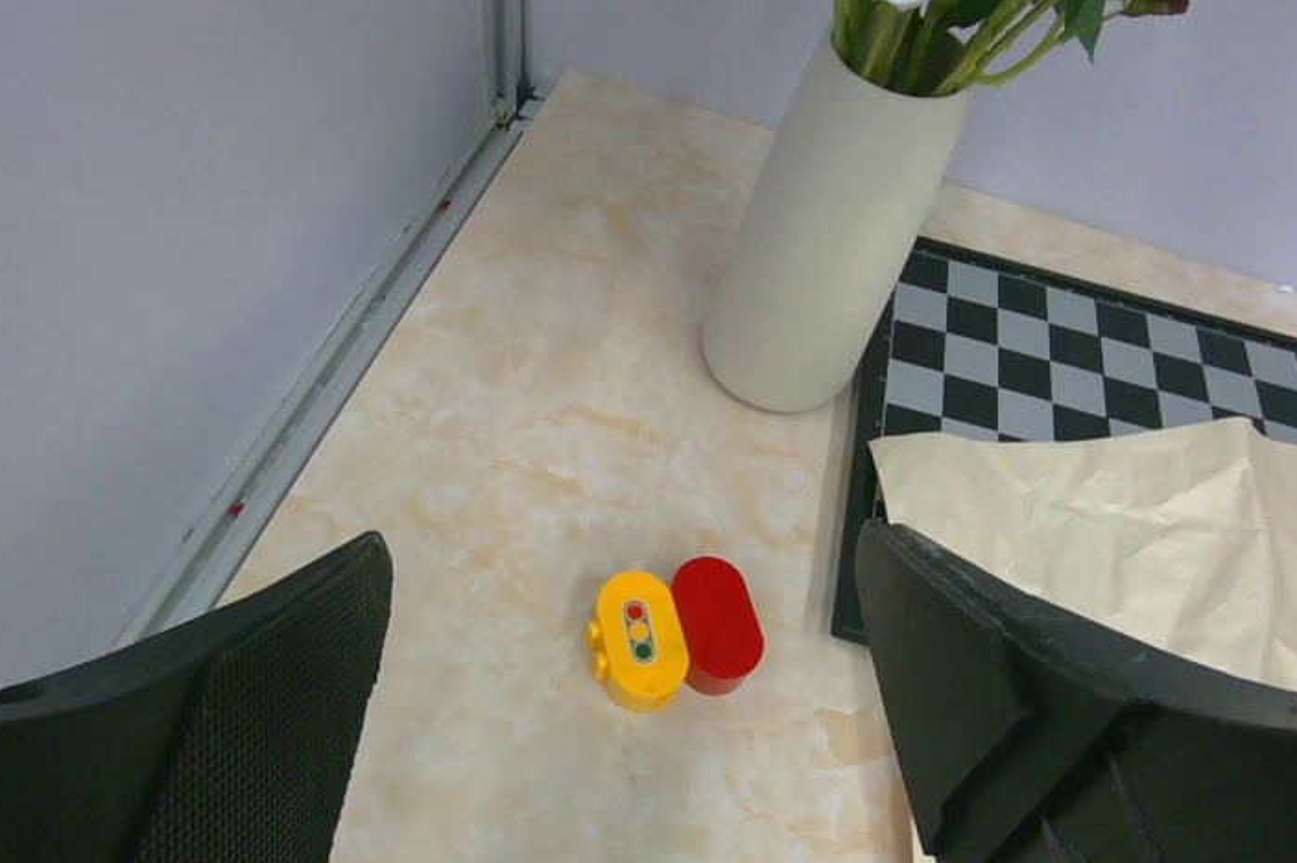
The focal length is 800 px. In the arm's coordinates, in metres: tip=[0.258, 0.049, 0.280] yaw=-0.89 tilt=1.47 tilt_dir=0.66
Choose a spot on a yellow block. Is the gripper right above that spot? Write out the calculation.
Yellow block: pixel (642, 637)
Spot straight below the gripper: (569, 805)
Gap right in the picture ~ 0.030 m
Gap up in the picture ~ 0.069 m
Picture right, in the arm's axes = (cos(yaw), sin(yaw)) = (cos(-0.89), sin(-0.89)) = (0.629, -0.777)
Picture up, in the arm's axes = (-sin(yaw), cos(yaw)) = (0.777, 0.629)
Move = gap right * picture right + gap up * picture up = 0.030 * (0.629, -0.777) + 0.069 * (0.777, 0.629) = (0.072, 0.020) m
Goal = tip + move = (0.258, 0.049) + (0.072, 0.020) = (0.330, 0.069) m
Length of the move = sqrt(0.072**2 + 0.020**2) = 0.075 m
Lined up (within 0.02 m)? 0.075 >= 0.02, so no
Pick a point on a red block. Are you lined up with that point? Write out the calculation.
Red block: pixel (718, 622)
Spot straight below the gripper: (569, 805)
Gap right in the picture ~ 0.068 m
Gap up in the picture ~ 0.079 m
Picture right, in the arm's axes = (cos(yaw), sin(yaw)) = (cos(-0.89), sin(-0.89)) = (0.629, -0.777)
Picture up, in the arm's axes = (-sin(yaw), cos(yaw)) = (0.777, 0.629)
Move = gap right * picture right + gap up * picture up = 0.068 * (0.629, -0.777) + 0.079 * (0.777, 0.629) = (0.104, -0.003) m
Goal = tip + move = (0.258, 0.049) + (0.104, -0.003) = (0.362, 0.046) m
Length of the move = sqrt(0.104**2 + (-0.003)**2) = 0.104 m
Lined up (within 0.02 m)? 0.104 >= 0.02, so no
